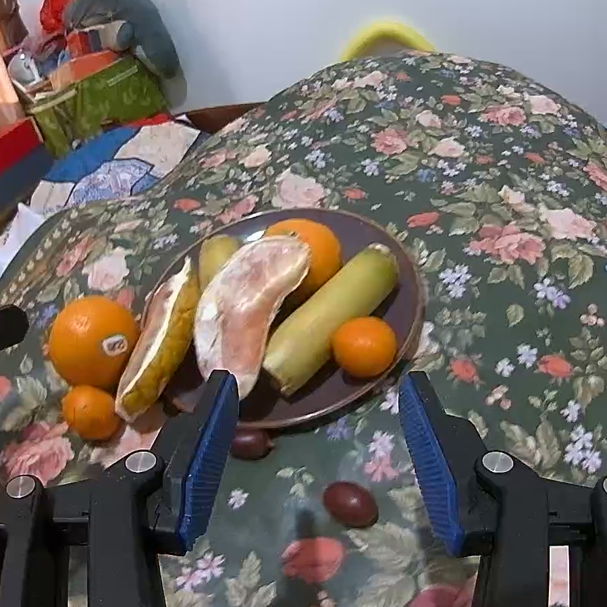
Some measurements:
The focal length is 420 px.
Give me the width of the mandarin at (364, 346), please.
3.5 cm.

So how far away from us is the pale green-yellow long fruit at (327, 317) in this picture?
23.8 cm.

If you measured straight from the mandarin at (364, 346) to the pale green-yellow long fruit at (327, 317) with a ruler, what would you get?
3.2 cm.

